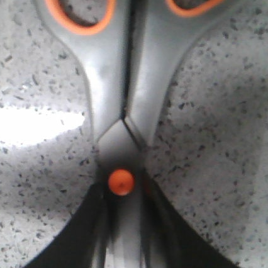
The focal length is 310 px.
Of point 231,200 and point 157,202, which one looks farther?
point 231,200

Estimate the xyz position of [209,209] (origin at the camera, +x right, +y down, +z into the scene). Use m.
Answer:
(0.031, 0.031, 0.130)

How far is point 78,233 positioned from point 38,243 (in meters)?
0.059

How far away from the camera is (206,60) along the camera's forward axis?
0.376 feet

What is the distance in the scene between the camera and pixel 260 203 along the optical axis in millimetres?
131

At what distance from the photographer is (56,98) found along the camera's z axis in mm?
115

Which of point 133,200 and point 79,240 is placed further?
point 133,200

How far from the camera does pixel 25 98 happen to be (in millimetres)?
114

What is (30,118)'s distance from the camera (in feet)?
0.381

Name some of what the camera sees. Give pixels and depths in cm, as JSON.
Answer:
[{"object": "scissors", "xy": [121, 73], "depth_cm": 10.2}]

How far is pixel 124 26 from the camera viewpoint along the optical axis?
9.7 centimetres

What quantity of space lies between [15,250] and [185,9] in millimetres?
116

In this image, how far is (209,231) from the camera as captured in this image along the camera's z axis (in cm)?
13.3

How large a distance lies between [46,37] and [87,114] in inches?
1.24

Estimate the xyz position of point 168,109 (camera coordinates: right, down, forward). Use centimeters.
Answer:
(1.3, -0.9, 11.8)

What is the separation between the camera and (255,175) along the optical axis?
0.128 m

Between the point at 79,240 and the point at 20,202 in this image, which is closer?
the point at 79,240

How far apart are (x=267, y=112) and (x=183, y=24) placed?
5.0 cm
